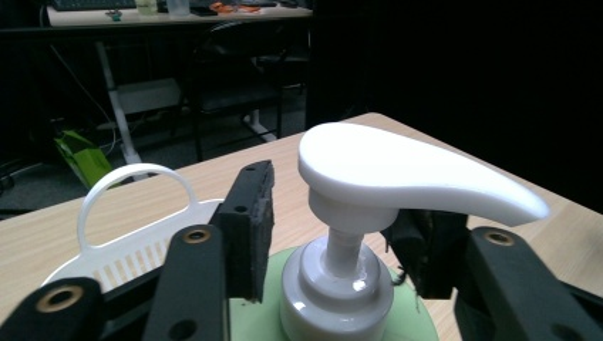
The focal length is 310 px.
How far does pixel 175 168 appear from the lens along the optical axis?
5.101 feet

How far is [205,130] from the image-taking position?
6.112 feet

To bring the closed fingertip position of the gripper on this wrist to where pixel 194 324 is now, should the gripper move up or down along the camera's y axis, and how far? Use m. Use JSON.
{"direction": "down", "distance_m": 0.018}

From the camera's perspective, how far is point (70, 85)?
5.121 feet

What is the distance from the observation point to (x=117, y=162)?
1579 mm

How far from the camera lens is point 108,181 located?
218 mm

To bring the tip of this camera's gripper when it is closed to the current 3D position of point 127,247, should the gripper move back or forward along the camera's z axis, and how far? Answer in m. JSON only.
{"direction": "forward", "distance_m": 0.135}

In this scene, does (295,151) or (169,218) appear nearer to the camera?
(169,218)

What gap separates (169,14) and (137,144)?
2.802 ft

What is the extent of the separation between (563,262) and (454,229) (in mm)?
439

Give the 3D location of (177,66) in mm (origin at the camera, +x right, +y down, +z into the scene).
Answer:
(-689, -583, 1720)

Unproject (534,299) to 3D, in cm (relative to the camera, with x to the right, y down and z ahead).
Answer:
(4.0, 2.2, 5.3)

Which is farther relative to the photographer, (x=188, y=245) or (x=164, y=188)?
(x=164, y=188)

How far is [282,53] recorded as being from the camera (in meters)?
1.358

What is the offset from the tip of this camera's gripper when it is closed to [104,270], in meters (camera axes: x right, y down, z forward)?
(-0.163, 0.072, 0.127)

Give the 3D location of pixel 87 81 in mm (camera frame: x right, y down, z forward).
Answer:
(-1101, -458, 1583)

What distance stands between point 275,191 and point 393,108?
3.935 ft

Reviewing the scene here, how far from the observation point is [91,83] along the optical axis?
159.5 cm

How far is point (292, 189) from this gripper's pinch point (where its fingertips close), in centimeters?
36.1

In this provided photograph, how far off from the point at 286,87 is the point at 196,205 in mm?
2420

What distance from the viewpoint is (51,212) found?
0.405 m

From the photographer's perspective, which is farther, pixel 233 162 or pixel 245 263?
pixel 233 162

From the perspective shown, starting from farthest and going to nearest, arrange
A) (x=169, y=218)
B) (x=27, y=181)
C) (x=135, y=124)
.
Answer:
(x=135, y=124), (x=27, y=181), (x=169, y=218)

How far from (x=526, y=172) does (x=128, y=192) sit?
1.236 metres

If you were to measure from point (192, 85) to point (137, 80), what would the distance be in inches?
24.79

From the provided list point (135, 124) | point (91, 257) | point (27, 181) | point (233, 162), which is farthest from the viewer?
point (135, 124)

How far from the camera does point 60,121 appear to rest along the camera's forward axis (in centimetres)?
175.1
